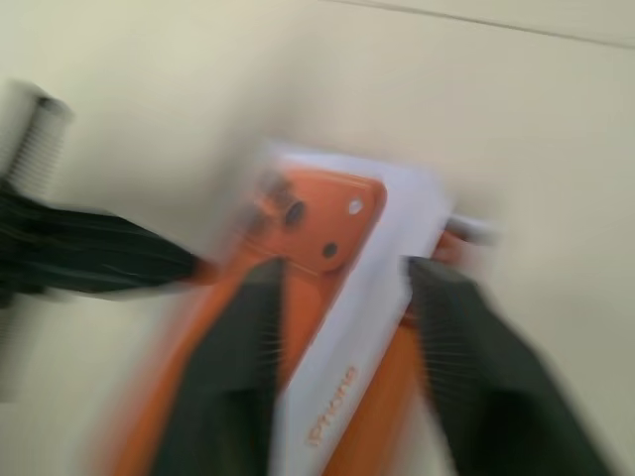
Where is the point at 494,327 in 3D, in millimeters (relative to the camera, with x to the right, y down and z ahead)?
(32, 16, 69)

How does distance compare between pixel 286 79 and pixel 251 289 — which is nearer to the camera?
pixel 251 289

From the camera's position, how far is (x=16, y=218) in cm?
14.2

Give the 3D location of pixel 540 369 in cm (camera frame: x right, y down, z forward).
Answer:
(3.8, 2.2, 6.5)

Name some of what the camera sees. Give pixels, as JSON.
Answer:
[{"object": "phone", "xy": [317, 223]}]

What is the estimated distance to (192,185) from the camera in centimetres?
23.5

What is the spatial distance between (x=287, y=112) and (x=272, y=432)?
20.3 centimetres

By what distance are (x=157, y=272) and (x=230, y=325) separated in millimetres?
92

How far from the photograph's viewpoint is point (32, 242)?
0.143m

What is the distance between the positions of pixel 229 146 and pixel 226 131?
12 millimetres

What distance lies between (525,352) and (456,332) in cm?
1.1

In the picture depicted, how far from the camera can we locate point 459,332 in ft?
0.227

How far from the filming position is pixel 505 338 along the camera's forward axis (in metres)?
0.068

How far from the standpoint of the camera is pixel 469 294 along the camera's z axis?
0.077 meters

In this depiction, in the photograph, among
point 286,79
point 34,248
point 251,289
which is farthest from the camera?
point 286,79

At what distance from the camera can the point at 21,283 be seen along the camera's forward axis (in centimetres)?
14.1

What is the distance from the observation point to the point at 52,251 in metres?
0.144
